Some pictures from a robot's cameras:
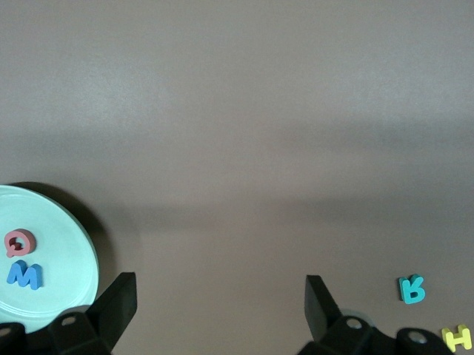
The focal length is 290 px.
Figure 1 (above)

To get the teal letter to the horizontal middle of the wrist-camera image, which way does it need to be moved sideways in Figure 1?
Left.
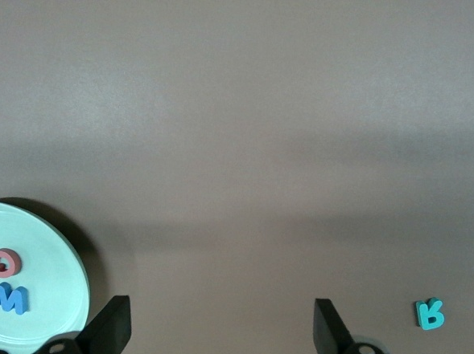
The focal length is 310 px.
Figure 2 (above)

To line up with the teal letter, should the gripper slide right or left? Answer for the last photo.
Right.
